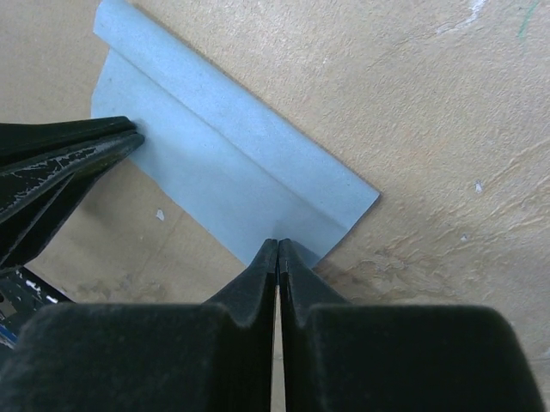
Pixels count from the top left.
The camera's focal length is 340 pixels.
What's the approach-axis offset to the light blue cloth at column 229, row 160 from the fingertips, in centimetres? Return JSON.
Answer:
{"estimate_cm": 3.0}
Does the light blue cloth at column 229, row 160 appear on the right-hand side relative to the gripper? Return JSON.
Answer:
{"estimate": false}
